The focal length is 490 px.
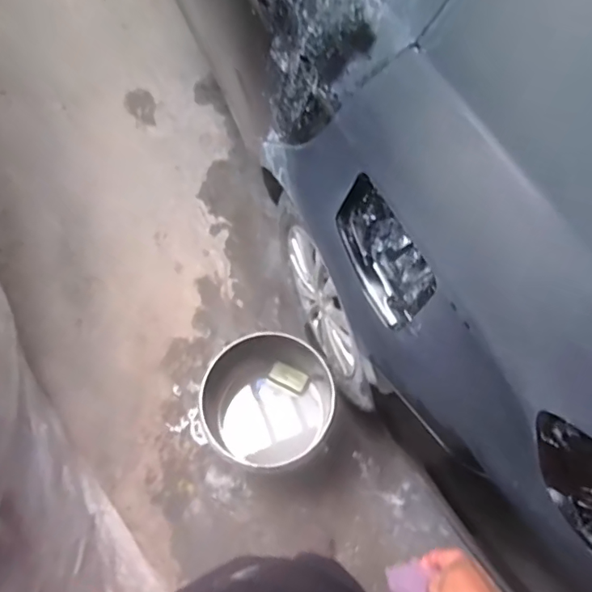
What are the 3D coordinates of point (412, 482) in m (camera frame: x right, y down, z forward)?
(0.320, 0.510, 1.344)

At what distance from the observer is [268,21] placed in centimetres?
88.6

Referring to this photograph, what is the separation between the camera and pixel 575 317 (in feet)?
1.914

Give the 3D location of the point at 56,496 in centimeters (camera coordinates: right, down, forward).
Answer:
(-59.4, 49.8, 121.7)

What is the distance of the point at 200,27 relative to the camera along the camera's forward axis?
1.532m

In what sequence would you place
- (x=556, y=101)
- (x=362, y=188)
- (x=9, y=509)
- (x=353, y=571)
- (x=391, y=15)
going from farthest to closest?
(x=353, y=571) → (x=9, y=509) → (x=362, y=188) → (x=391, y=15) → (x=556, y=101)

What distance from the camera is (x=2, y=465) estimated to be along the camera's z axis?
1023 mm

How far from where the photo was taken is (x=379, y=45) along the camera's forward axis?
673 mm

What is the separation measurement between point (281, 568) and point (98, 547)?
1025 millimetres

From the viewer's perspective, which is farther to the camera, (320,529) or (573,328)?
(320,529)

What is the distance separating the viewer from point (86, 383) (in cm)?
143.2

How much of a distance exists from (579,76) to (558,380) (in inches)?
13.62

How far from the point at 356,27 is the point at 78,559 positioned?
1.321 metres

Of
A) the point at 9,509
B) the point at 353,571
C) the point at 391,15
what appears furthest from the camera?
the point at 353,571

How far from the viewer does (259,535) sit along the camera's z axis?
4.298 feet

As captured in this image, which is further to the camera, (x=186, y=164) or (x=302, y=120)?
(x=186, y=164)

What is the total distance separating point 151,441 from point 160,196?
0.871m

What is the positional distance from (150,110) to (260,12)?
1.244m

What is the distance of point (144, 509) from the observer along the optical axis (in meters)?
1.310

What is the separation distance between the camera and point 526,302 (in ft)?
2.041

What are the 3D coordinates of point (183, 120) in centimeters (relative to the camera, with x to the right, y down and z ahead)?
(-44.2, -69.1, 194.0)

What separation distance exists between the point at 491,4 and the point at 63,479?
1327 mm

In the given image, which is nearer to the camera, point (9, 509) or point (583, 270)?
point (583, 270)
